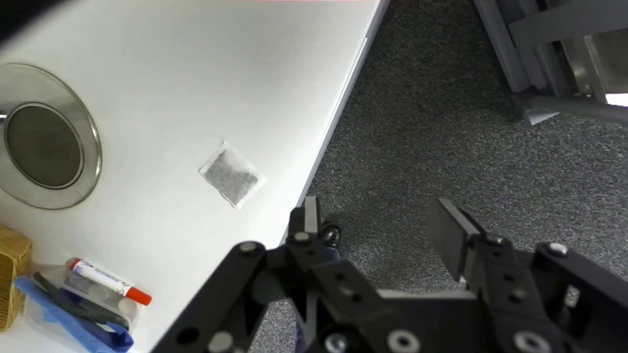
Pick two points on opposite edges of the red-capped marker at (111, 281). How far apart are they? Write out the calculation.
Actual size ~ 13.7 cm
Edges: (71, 262), (151, 300)
Apparent size = sqrt((151 - 71)**2 + (300 - 262)**2) = 89 px
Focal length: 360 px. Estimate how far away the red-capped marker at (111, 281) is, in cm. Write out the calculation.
Distance = focal length * actual size / apparent size = 360 * 13.7 / 89 = 55.4 cm
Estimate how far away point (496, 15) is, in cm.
118.1
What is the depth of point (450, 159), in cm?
140.0
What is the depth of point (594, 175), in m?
1.354
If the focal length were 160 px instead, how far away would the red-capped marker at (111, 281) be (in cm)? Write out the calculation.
Distance = focal length * actual size / apparent size = 160 * 13.7 / 89 = 24.6 cm
